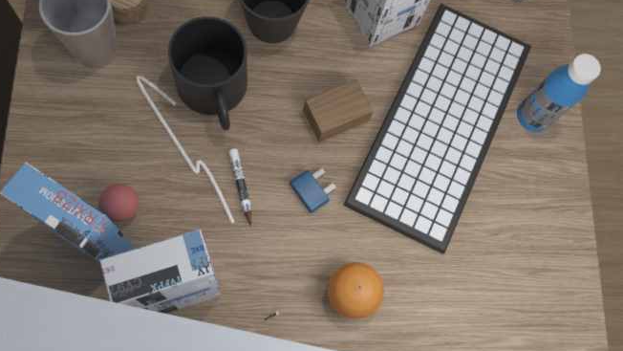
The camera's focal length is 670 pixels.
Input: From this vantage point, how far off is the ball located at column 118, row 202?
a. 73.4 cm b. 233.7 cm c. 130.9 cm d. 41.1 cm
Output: a
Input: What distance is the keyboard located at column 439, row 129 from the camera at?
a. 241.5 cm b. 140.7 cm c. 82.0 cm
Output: c
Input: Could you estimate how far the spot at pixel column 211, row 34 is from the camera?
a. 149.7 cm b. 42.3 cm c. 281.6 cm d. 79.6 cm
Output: d
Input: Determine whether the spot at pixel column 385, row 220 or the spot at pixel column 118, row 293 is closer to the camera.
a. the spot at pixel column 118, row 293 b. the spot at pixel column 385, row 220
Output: a
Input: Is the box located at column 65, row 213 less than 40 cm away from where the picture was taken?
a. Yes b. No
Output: b
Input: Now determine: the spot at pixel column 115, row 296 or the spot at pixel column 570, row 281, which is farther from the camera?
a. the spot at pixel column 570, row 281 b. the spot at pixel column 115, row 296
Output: a
